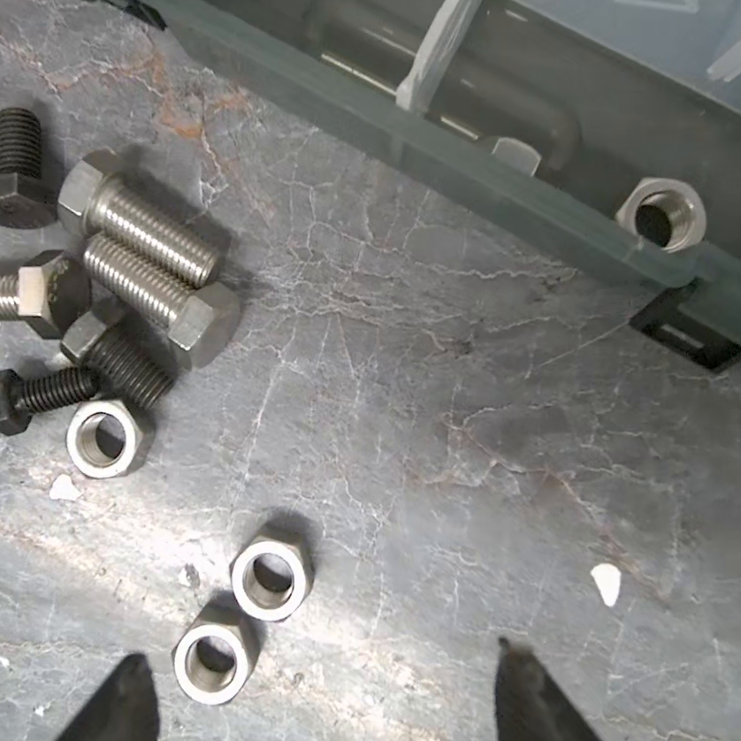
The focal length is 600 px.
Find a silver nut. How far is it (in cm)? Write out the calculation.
Pixel: (98, 459)
Opposite edges: (66, 439), (151, 439)
Apparent size = 151 − 66 = 85 px
True size ≈ 2.8 cm
Distance = focal length × true size / apparent size = 600 × 2.8 / 85 = 19.8 cm
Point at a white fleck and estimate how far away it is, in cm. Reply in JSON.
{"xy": [605, 573], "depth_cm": 18.8}
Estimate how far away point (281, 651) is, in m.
0.20
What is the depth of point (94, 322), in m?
0.18
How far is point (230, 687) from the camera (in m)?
0.19
